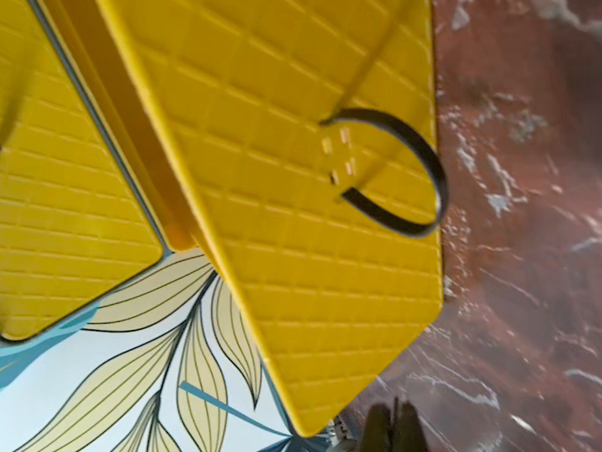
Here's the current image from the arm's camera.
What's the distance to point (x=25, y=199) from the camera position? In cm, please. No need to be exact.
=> 20cm.
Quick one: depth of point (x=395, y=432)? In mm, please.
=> 85mm.
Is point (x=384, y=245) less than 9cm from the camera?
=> No.
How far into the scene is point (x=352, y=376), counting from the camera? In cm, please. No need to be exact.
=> 16cm.
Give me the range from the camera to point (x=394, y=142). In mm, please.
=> 119mm.
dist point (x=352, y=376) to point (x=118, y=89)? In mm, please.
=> 139mm.
